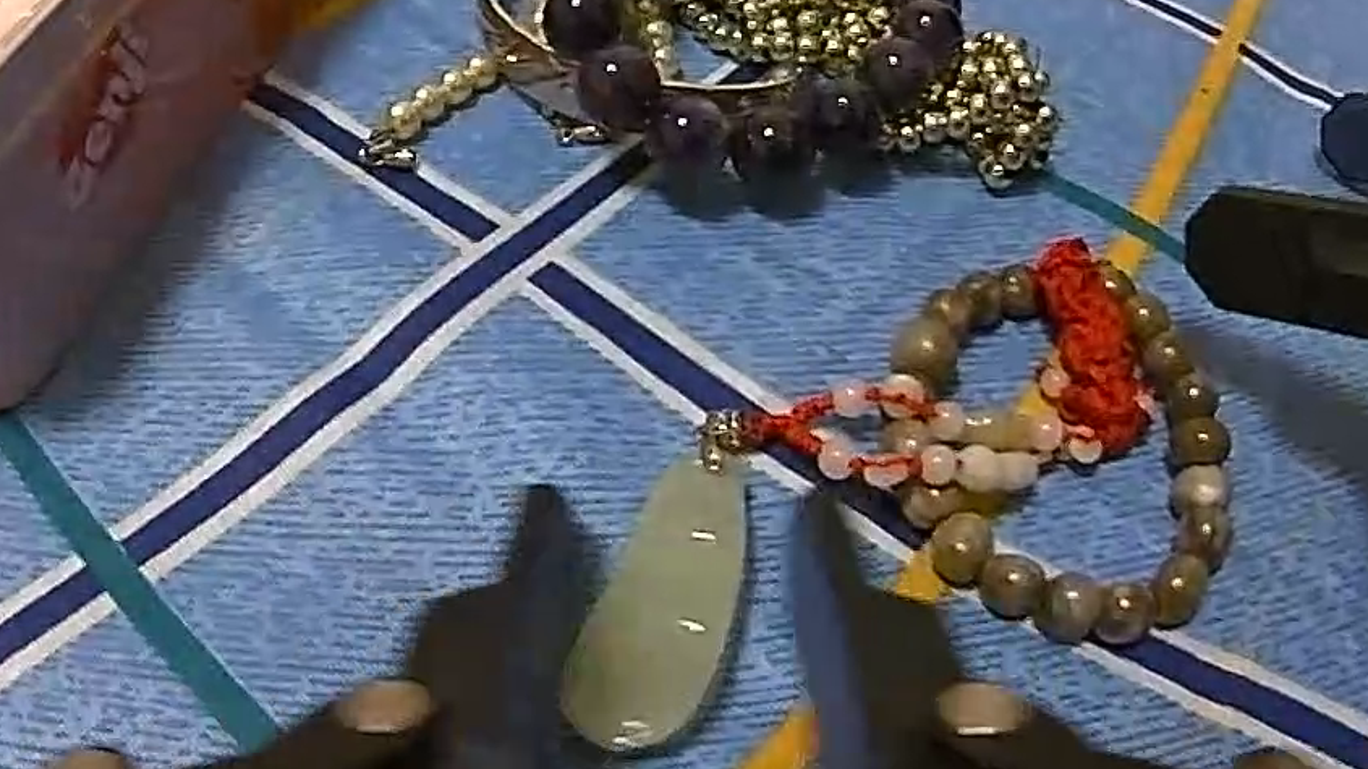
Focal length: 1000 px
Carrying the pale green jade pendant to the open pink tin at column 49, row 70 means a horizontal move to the left in the frame.
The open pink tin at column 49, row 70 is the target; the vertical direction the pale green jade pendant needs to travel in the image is up.
